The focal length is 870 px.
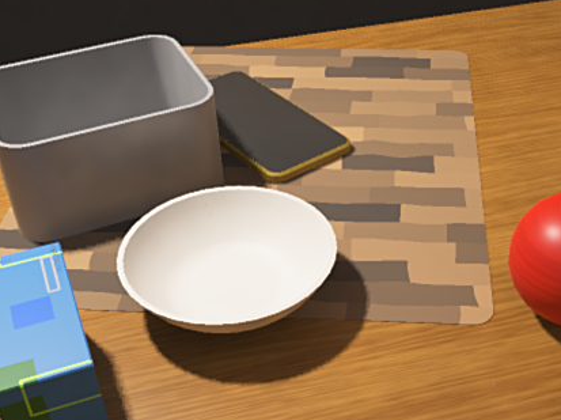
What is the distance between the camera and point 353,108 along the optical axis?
2.239 ft

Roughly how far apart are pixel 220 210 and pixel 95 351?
119mm

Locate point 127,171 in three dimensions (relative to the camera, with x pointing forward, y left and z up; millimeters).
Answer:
(559, 97, 24)

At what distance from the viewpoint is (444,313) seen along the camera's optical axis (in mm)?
489

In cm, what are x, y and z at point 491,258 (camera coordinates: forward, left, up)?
(52.7, -12.9, -3.0)

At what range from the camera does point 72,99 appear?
2.102 ft

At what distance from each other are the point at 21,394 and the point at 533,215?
271 mm

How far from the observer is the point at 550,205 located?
456 millimetres

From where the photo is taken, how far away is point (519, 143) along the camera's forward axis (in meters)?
0.630

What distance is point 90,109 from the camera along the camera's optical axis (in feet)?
2.133

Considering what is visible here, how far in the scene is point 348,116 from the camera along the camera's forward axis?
2.207ft

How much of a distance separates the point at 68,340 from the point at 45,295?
0.118ft

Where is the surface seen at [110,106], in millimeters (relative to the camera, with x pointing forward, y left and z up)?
(655, 125, 76)

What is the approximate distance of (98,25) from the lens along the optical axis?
241.3 cm

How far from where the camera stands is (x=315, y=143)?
2.060 feet
